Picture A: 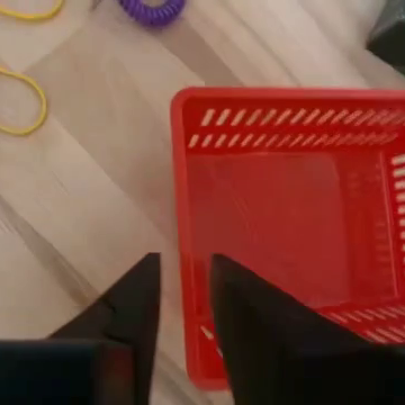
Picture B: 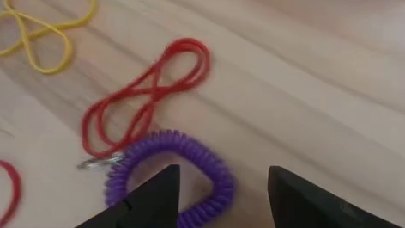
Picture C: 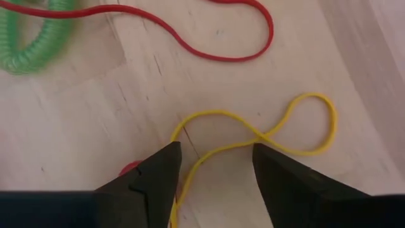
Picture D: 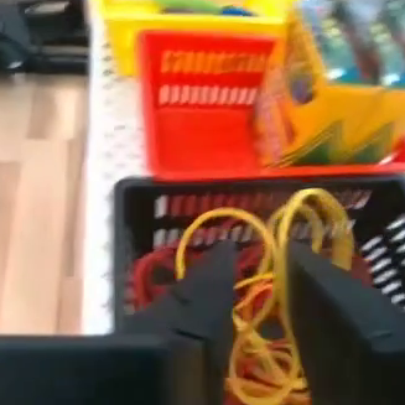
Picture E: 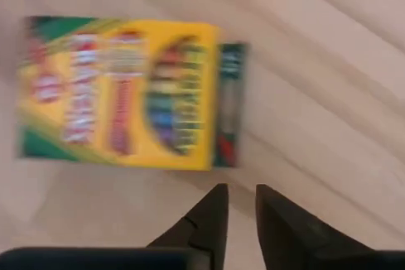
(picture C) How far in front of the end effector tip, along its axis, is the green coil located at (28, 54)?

1.2 cm

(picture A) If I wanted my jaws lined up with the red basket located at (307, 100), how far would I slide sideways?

right 5.2 cm

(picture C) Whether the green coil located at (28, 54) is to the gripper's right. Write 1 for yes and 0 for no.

0

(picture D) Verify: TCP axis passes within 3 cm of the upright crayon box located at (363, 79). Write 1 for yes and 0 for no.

0

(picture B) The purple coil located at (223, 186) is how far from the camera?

11.8 cm

